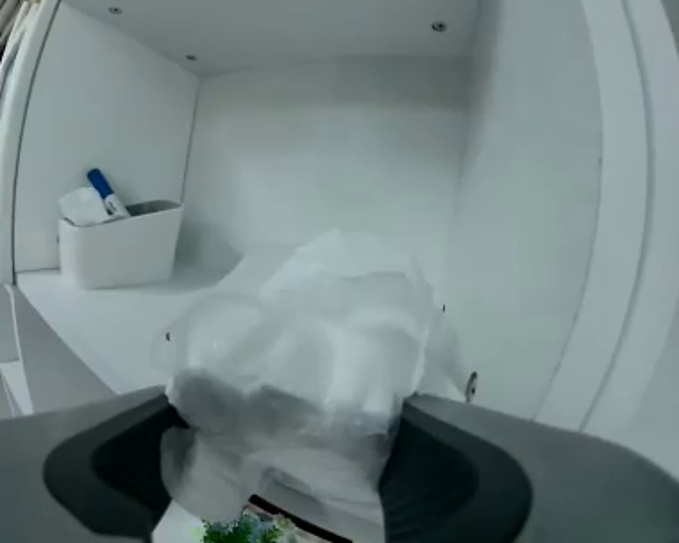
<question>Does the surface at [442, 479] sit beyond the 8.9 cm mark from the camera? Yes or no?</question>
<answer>no</answer>
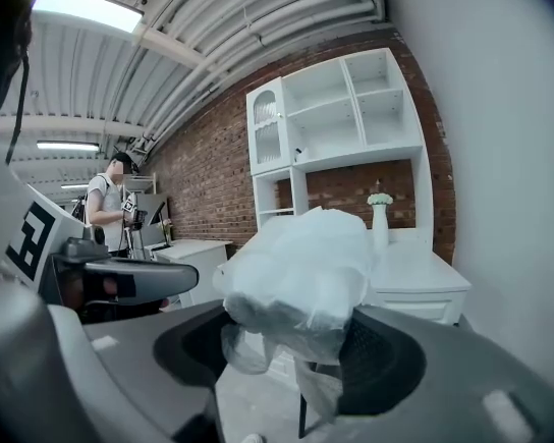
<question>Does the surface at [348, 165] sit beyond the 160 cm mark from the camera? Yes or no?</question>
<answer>no</answer>
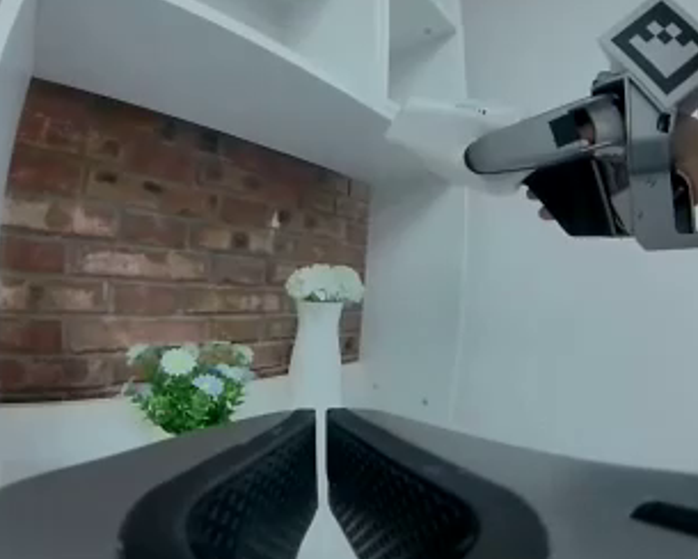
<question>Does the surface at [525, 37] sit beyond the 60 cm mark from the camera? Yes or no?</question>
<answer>yes</answer>
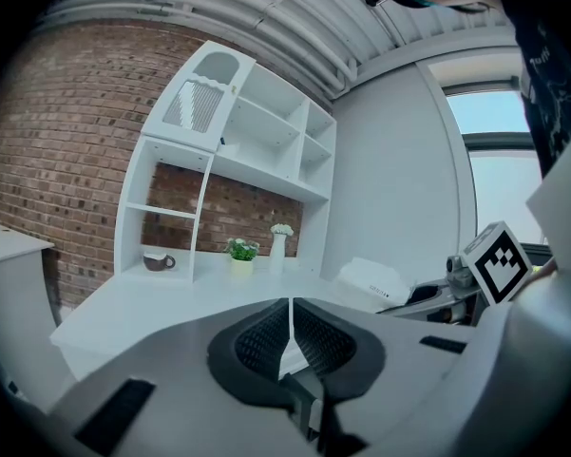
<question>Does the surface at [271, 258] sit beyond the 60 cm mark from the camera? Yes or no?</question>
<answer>yes</answer>
